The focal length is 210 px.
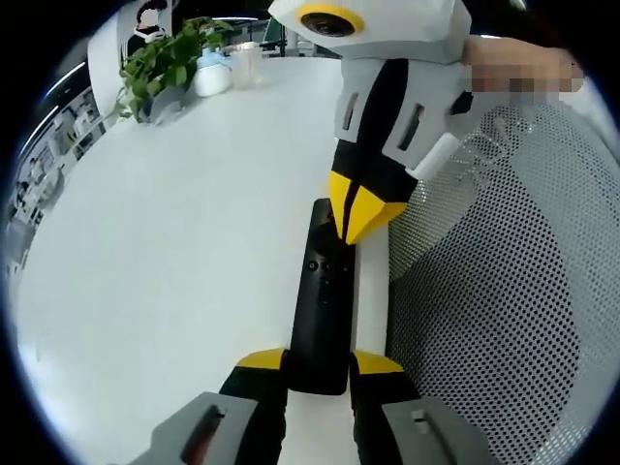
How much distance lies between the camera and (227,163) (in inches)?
8.74

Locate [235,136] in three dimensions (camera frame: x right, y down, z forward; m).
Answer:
(-0.127, -0.168, 0.257)

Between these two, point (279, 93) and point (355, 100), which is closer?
point (355, 100)

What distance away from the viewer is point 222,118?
0.29m

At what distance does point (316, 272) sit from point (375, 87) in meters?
0.13

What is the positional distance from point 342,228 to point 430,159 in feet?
0.27

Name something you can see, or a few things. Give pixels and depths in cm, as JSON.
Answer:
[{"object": "remote", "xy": [323, 299], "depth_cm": 14.1}]

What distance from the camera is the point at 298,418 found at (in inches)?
4.03

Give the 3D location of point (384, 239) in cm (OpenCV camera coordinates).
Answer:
(5.7, -0.7, 17.6)

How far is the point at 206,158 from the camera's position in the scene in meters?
0.23

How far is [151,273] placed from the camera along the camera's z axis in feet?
0.47

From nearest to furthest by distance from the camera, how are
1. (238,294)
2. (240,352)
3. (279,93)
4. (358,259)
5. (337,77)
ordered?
1. (240,352)
2. (238,294)
3. (358,259)
4. (279,93)
5. (337,77)

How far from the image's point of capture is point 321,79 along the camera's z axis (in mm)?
450

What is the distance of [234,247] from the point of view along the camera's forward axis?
165 millimetres

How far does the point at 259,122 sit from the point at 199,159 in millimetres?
120

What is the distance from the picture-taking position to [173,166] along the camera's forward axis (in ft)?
0.73

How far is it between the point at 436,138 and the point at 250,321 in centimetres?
16.0

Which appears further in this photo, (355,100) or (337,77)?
(337,77)
